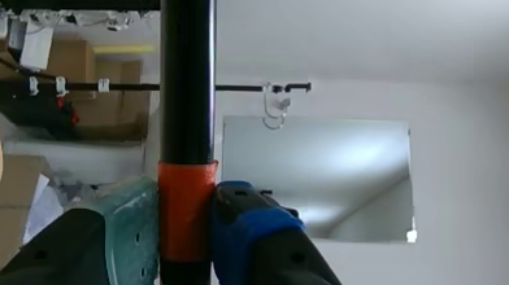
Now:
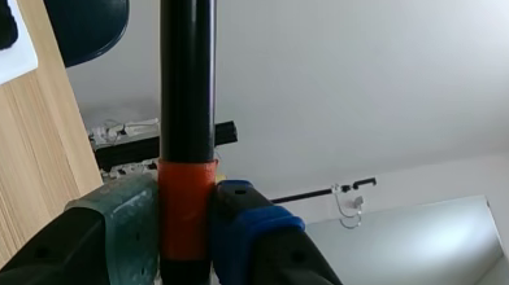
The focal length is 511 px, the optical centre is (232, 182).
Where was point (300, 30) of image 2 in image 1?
out of view
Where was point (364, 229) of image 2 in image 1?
[284, 132]
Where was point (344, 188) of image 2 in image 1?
[276, 88]
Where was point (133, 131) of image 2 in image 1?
out of view
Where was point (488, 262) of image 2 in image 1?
[391, 182]
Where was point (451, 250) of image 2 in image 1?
[361, 169]
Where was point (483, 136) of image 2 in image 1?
[422, 63]
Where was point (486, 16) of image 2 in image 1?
out of view
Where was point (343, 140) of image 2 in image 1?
[284, 35]
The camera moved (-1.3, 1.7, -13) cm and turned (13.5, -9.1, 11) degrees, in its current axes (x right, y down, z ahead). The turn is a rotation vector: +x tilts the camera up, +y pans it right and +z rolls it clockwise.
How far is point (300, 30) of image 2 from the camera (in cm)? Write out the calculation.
Same point in image 1: out of view, so can't triangulate
Estimated depth ~ 177.5 cm
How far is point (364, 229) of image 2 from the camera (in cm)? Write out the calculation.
Same point in image 1: (284, 132)
Lens distortion: small
With the camera's turn undone = (284, 132) rotated by (-13.5, 9.1, -11) degrees = (369, 235)
Disparity in y = 235 - 229 = 6 px, too small to triangulate
Estimated depth ~ 267.1 cm
